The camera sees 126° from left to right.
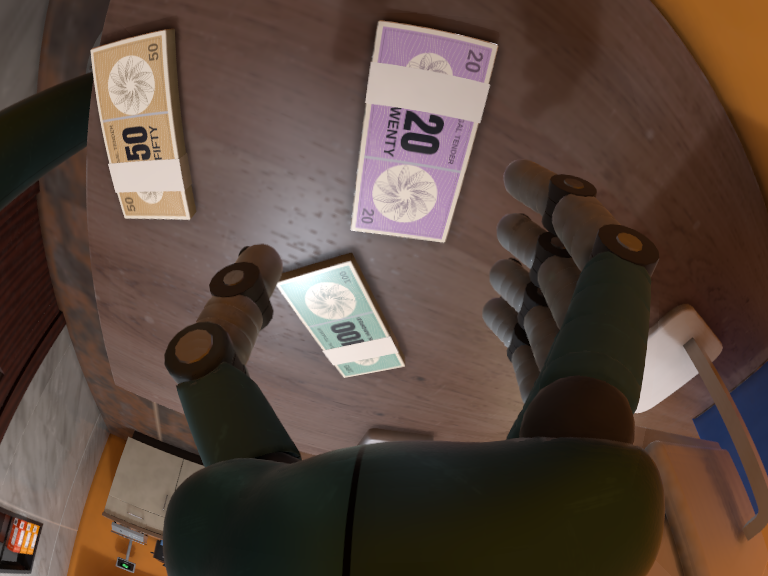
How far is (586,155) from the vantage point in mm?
207

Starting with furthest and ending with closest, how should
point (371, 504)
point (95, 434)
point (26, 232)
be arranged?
point (95, 434) > point (26, 232) > point (371, 504)

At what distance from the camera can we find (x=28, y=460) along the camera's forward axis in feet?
3.646

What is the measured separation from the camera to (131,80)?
15.8 cm

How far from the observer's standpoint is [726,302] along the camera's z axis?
0.996ft

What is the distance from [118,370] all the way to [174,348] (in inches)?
18.18

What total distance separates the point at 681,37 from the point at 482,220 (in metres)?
0.219

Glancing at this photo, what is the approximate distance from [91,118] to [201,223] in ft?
0.432

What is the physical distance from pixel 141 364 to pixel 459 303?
1.353 ft

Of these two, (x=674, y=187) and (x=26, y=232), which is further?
(x=26, y=232)

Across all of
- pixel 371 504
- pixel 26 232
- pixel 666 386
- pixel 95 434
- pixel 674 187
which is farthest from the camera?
pixel 95 434

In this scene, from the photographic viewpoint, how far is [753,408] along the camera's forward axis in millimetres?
414

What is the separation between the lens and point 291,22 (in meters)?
0.157

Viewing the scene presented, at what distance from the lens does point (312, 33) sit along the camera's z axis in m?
0.162

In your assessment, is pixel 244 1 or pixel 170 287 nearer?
pixel 244 1

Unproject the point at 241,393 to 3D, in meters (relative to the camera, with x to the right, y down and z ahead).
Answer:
(-0.038, 0.028, 0.084)

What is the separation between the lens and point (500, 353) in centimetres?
35.1

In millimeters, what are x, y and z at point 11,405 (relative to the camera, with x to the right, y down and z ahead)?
(-1864, 588, 959)

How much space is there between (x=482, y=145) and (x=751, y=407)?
0.833m

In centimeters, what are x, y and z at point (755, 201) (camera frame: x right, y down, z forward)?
(38.7, -9.0, 20.8)

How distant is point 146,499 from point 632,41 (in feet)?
11.209

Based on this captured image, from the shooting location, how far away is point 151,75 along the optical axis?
15.9 centimetres

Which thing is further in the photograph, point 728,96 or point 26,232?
point 26,232
